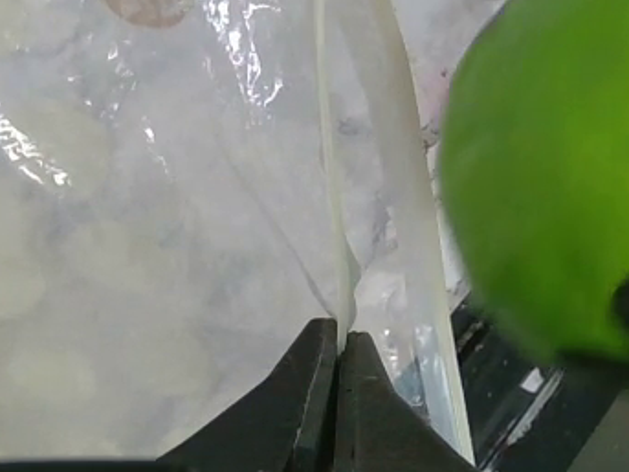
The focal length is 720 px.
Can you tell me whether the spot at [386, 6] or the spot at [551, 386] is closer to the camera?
spot at [386, 6]
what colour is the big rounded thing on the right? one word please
green
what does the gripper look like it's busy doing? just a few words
gripping a plastic bag's edge
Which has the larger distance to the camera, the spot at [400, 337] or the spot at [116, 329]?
spot at [400, 337]
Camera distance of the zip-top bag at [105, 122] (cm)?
31.4
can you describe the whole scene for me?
dark pointed gripper jaws at the bottom are closed on the edge of a clear plastic bag, which fills most of the left and middle of the view over a pale, patterned surface. a large, blurry rounded object is on the right, with something dark below it. there's also a brownish round shape partly cut off at the top.
